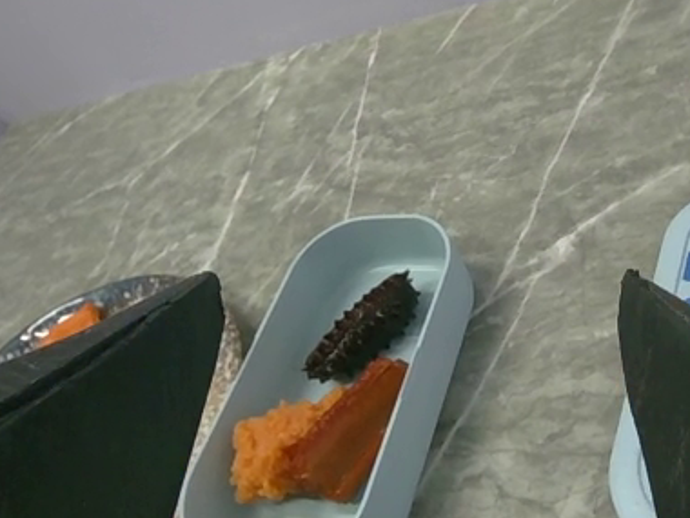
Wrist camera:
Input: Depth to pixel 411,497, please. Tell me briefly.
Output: Depth: 12.6 inches.
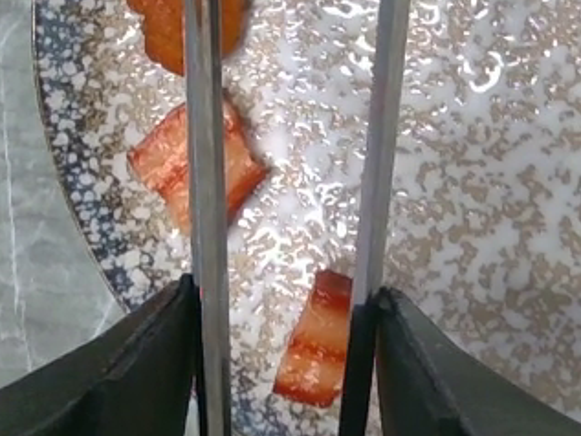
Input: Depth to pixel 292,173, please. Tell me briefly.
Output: Depth: 8.2 inches.
